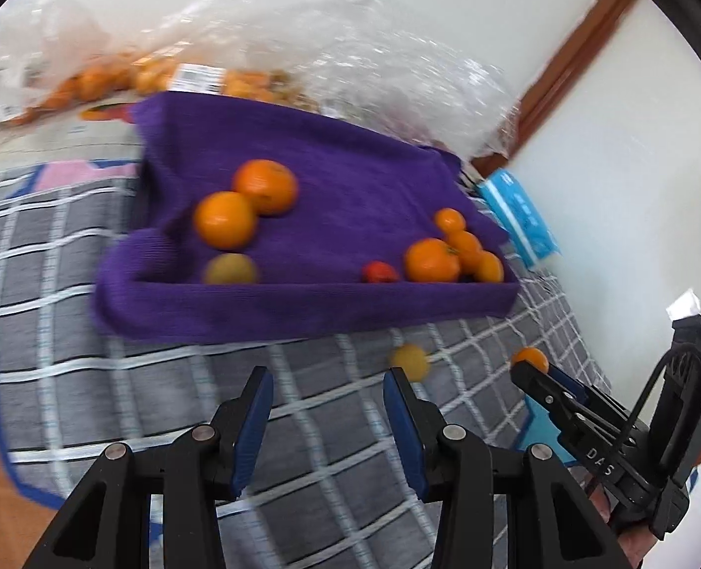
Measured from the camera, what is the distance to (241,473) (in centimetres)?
6.5

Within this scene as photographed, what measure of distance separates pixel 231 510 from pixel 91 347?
0.318ft

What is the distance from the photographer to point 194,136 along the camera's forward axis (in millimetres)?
204

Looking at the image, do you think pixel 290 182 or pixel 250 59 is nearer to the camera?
pixel 290 182

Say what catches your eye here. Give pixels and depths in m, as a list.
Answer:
- blue tissue pack (520, 216): 0.396 m
- small red fruit (381, 273): 0.196 m
- yellowish fruit (231, 269): 0.137 m
- purple towel (334, 310): 0.159 m
- small yellow fruit (411, 361): 0.182 m

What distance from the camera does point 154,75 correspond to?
21.6 cm

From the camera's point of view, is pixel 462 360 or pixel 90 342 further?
pixel 462 360

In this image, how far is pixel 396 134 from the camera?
37.4 centimetres

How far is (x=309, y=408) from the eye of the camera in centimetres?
14.6

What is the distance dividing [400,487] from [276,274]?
0.144 metres

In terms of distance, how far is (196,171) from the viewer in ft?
0.634

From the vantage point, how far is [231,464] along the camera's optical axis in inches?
2.46

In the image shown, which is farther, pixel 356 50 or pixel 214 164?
pixel 356 50

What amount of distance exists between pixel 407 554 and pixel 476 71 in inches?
15.62

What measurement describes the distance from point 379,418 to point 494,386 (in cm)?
12.5

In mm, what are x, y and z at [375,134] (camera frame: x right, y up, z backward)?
(30, 169, -313)

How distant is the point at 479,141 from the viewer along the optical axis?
491 millimetres

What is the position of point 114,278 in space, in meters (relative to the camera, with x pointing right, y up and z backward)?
(-0.095, 0.004, -0.096)
